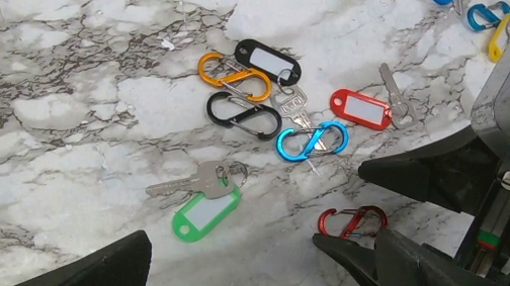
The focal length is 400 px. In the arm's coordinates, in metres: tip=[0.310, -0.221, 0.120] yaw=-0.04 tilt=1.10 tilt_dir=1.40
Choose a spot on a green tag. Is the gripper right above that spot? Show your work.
Green tag: pixel (198, 217)
Where the gripper would land: (224, 253)
Error right in the picture ≈ -0.017 m
Error up in the picture ≈ 0.022 m
Picture right, in the arm's axes = (cos(yaw), sin(yaw)) = (cos(-0.04), sin(-0.04)) = (0.999, -0.040)
Picture up, in the arm's axes = (-sin(yaw), cos(yaw)) = (0.040, 0.999)
Move = error right × picture right + error up × picture up = -0.017 × (0.999, -0.040) + 0.022 × (0.040, 0.999) = (-0.016, 0.023) m
Goal = tip + move = (0.310, -0.221) + (-0.016, 0.023) = (0.294, -0.198) m
Distance to move = √((-0.016)² + 0.023²) = 0.028 m
Lined up (within 0.02 m)? 0.028 ≥ 0.02, so no
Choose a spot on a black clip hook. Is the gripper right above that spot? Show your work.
Black clip hook: pixel (254, 109)
Where the gripper would land: (224, 253)
Error right in the picture ≈ 0.016 m
Error up in the picture ≈ 0.095 m
Picture right, in the arm's axes = (cos(yaw), sin(yaw)) = (cos(-0.04), sin(-0.04)) = (0.999, -0.040)
Picture up, in the arm's axes = (-sin(yaw), cos(yaw)) = (0.040, 0.999)
Move = error right × picture right + error up × picture up = 0.016 × (0.999, -0.040) + 0.095 × (0.040, 0.999) = (0.020, 0.094) m
Goal = tip + move = (0.310, -0.221) + (0.020, 0.094) = (0.330, -0.127) m
Distance to move = √(0.020² + 0.094²) = 0.096 m
Lined up (within 0.02 m)? 0.096 ≥ 0.02, so no
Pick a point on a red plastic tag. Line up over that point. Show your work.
Red plastic tag: pixel (353, 106)
Where the gripper would land: (224, 253)
Error right in the picture ≈ 0.090 m
Error up in the picture ≈ 0.107 m
Picture right, in the arm's axes = (cos(yaw), sin(yaw)) = (cos(-0.04), sin(-0.04)) = (0.999, -0.040)
Picture up, in the arm's axes = (-sin(yaw), cos(yaw)) = (0.040, 0.999)
Move = error right × picture right + error up × picture up = 0.090 × (0.999, -0.040) + 0.107 × (0.040, 0.999) = (0.094, 0.103) m
Goal = tip + move = (0.310, -0.221) + (0.094, 0.103) = (0.404, -0.118) m
Distance to move = √(0.094² + 0.103²) = 0.139 m
Lined up to begin with (within 0.02 m)? 0.139 ≥ 0.02, so no
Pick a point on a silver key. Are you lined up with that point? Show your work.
Silver key: pixel (204, 180)
Where the gripper would land: (224, 253)
Error right in the picture ≈ -0.015 m
Error up in the picture ≈ 0.045 m
Picture right, in the arm's axes = (cos(yaw), sin(yaw)) = (cos(-0.04), sin(-0.04)) = (0.999, -0.040)
Picture up, in the arm's axes = (-sin(yaw), cos(yaw)) = (0.040, 0.999)
Move = error right × picture right + error up × picture up = -0.015 × (0.999, -0.040) + 0.045 × (0.040, 0.999) = (-0.013, 0.046) m
Goal = tip + move = (0.310, -0.221) + (-0.013, 0.046) = (0.297, -0.175) m
Distance to move = √((-0.013)² + 0.046²) = 0.048 m
Lined up (within 0.02 m)? 0.048 ≥ 0.02, so no
